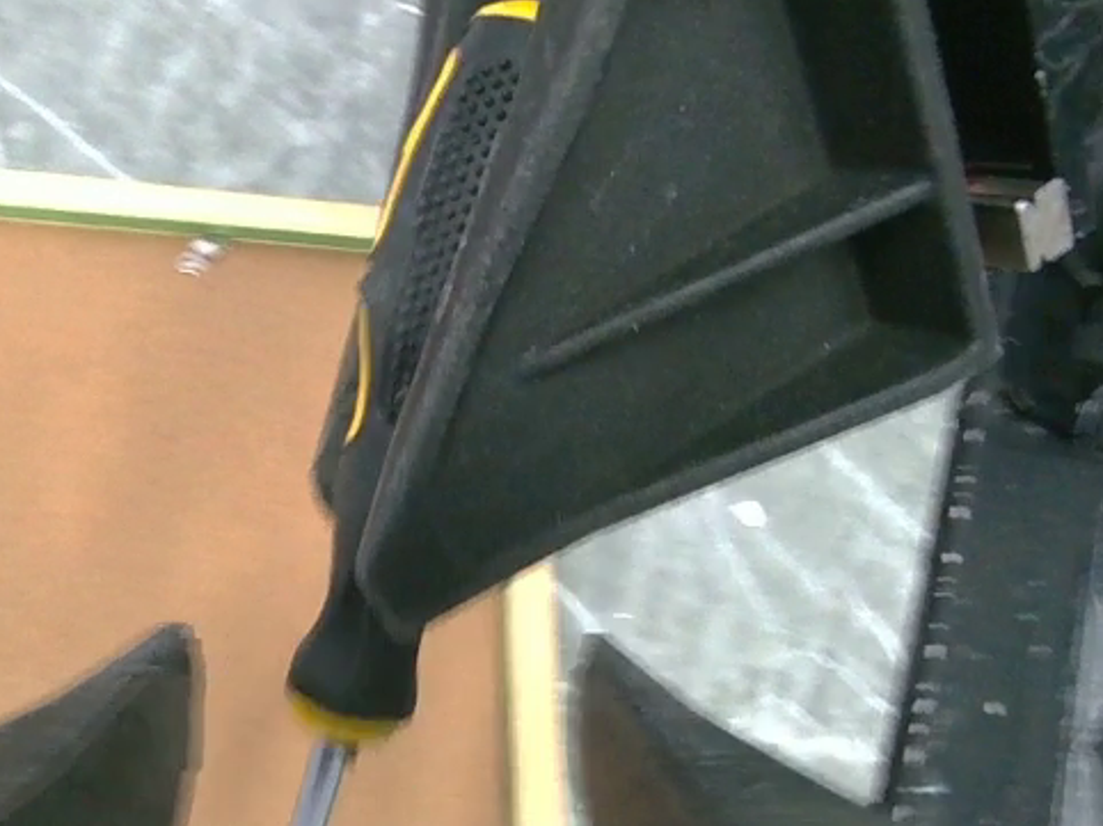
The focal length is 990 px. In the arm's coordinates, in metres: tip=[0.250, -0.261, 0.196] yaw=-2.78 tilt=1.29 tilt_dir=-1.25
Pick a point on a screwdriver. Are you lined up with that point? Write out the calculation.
Screwdriver: at (353, 671)
Going straight down, the gripper lands at: (387, 650)
Offset right in the picture ≈ -0.006 m
Offset up in the picture ≈ -0.006 m
Picture right, in the arm's axes = (cos(yaw), sin(yaw)) = (cos(-2.78), sin(-2.78)) = (-0.935, -0.354)
Picture up, in the arm's axes = (-sin(yaw), cos(yaw)) = (0.354, -0.935)
Move = offset right × picture right + offset up × picture up = -0.006 × (-0.935, -0.354) + (-0.006) × (0.354, -0.935) = (0.003, 0.008) m
Goal = tip + move = (0.250, -0.261) + (0.003, 0.008) = (0.253, -0.253) m
Length of the move = √(0.003² + 0.008²) = 0.009 m
Lined up (within 0.02 m)? 0.009 < 0.02, so yes
